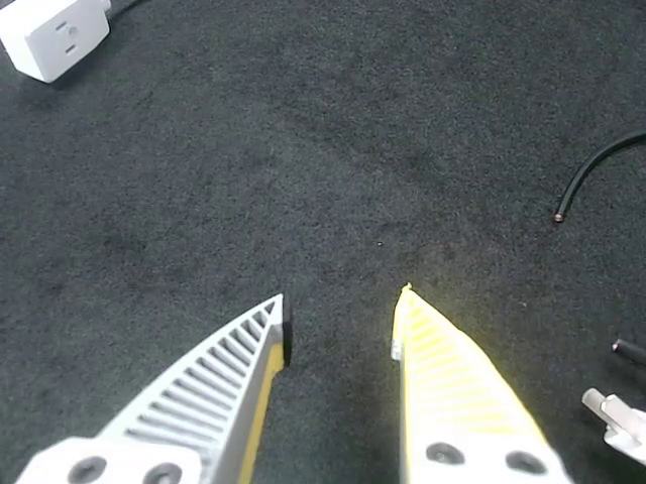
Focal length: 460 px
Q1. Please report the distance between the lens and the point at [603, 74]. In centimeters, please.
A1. 23 centimeters

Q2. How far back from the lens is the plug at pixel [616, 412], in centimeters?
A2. 14 centimeters

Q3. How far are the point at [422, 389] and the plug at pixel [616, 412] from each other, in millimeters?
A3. 90 millimeters

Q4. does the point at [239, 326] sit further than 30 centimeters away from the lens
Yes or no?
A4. no

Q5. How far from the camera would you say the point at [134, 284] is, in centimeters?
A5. 17 centimeters

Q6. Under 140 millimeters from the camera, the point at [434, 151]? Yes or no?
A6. no

